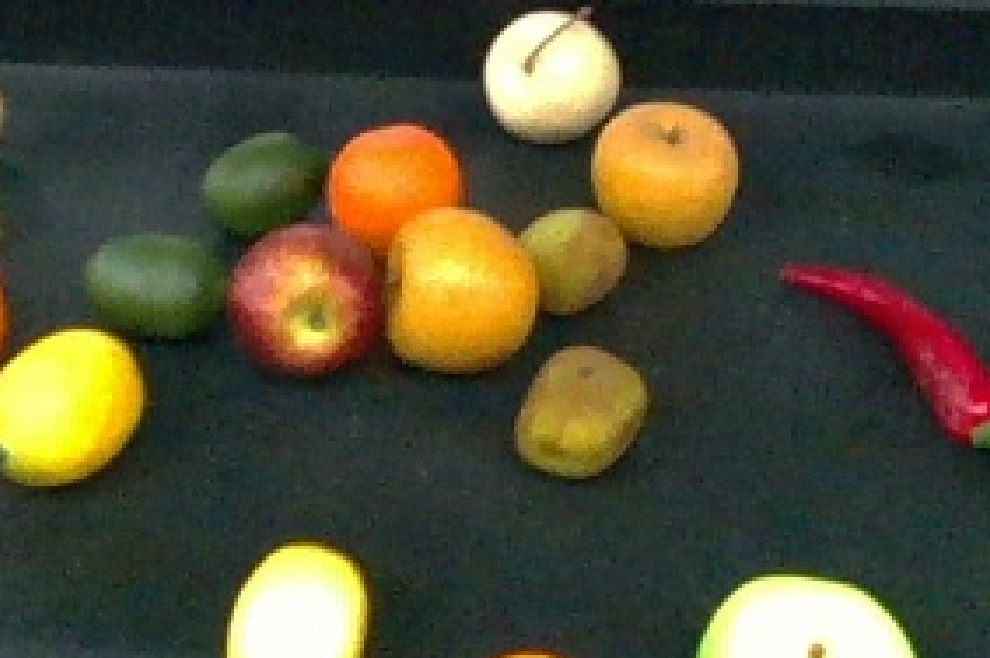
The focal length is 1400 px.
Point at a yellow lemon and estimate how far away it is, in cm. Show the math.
Position in the image: (64, 407)
Edge pixels: (66, 330), (66, 484)
Span in pixels = 484 - 330 = 154 px
Real span: about 7.6 cm
Distance from the camera = focal length * real span / span in pixels = 1400 * 7.6 / 154 = 69.1 cm
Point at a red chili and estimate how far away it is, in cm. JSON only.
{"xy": [942, 362], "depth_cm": 71.1}
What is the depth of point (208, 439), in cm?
70.4
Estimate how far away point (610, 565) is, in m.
0.632
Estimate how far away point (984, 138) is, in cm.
94.8
